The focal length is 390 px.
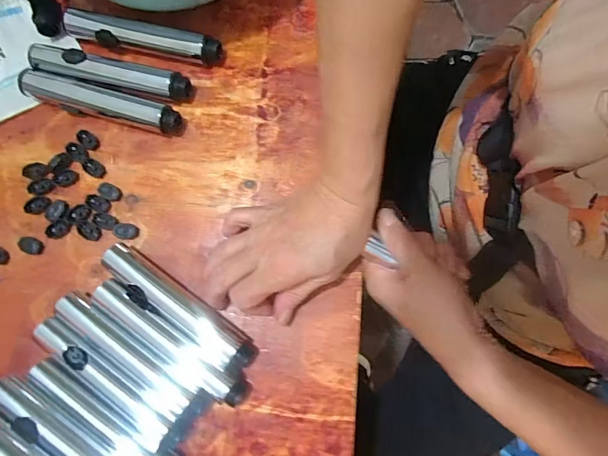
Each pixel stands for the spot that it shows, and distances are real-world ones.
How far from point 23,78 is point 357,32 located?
0.330m

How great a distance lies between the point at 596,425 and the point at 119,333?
35.5 centimetres

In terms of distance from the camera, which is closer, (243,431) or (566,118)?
(566,118)

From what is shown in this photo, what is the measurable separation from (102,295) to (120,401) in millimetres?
86

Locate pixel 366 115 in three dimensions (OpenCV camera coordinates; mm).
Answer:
(39, -71, 247)

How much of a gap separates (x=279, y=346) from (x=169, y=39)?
299mm

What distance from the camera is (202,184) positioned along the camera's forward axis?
1.190ft

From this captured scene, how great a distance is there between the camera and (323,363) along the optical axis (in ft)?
1.081

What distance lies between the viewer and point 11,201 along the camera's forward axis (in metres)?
0.367

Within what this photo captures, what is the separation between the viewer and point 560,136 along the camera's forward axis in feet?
0.664

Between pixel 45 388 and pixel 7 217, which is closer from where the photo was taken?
pixel 45 388

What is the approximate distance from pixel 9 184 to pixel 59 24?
162mm

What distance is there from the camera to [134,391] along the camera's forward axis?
1.040 ft

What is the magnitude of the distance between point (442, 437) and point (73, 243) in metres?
0.810

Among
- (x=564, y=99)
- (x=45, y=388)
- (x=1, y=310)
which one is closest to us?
(x=564, y=99)

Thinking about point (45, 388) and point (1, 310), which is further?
point (1, 310)

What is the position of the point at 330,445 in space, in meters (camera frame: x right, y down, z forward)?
(0.021, 0.177, 0.319)

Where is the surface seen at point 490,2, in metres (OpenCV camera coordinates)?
(0.474, -0.575, 0.998)

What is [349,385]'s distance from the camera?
0.326 m

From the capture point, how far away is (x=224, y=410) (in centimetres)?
32.5

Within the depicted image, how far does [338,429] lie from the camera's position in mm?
321

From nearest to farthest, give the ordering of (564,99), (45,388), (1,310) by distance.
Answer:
(564,99) < (45,388) < (1,310)

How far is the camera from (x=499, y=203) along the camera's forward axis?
304 mm
